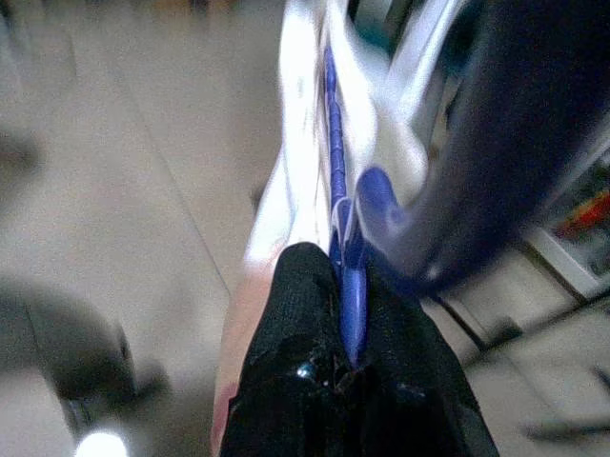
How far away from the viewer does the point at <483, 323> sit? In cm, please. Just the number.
96
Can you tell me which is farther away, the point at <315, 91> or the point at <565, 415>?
point at <565, 415>
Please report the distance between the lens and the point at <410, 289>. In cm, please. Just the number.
7
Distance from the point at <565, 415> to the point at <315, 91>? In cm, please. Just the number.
104
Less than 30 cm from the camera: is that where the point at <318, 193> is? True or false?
True
